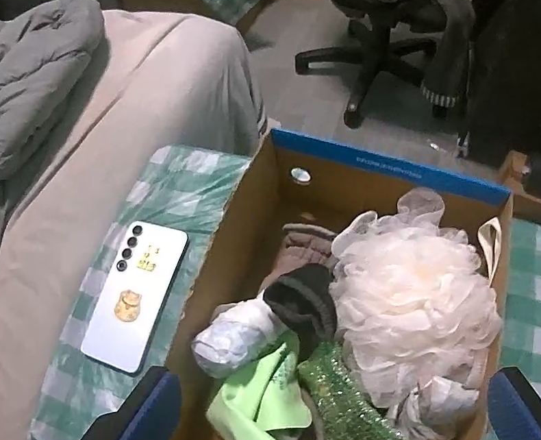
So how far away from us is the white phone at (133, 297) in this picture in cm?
41 cm

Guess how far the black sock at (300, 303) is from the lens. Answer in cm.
29 cm

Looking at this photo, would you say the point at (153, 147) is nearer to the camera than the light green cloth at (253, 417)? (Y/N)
N

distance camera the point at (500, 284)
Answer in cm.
29 cm

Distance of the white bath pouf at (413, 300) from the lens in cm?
27 cm

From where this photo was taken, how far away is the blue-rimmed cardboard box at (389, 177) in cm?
36 cm

